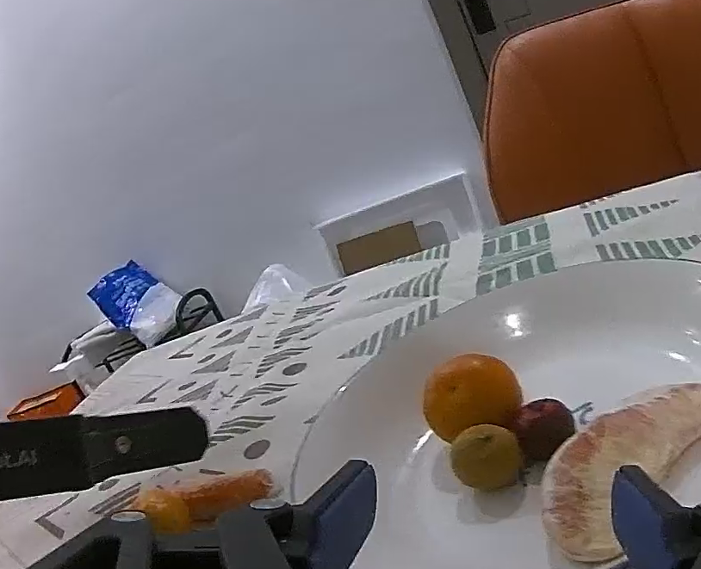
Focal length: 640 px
> Looking from the camera, how much further away is the surface at (184,170) than the surface at (330,346)?
By about 1.53 meters.
> At what distance from the camera does the surface at (350,255) appear?
It's 1.90 meters away.
> Compare the depth of the surface at (108,14) and the surface at (402,380). Which is farther?
The surface at (108,14) is further away.
> Is the surface at (195,241) more distant from the camera than 5 meters?
No.
